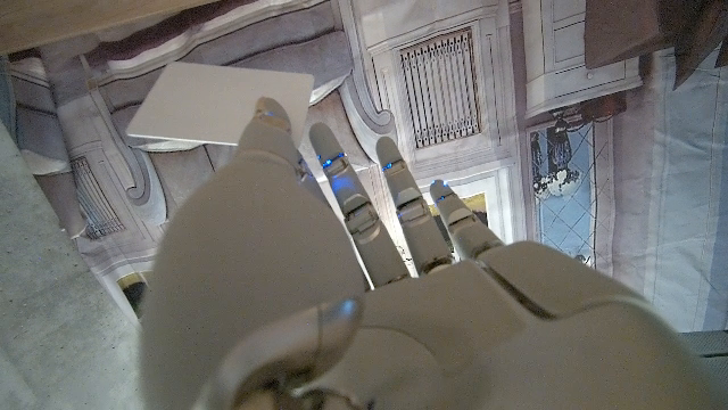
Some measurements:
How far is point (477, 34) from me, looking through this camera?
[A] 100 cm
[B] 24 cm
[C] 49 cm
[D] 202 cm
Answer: C
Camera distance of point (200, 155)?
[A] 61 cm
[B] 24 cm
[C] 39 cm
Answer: A
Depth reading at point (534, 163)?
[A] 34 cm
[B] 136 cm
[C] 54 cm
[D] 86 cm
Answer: C
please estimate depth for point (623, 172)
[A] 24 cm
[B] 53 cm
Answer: B
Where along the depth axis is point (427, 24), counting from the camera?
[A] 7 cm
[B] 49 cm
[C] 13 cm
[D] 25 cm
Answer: B
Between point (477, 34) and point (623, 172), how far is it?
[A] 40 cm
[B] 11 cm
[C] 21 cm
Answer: A
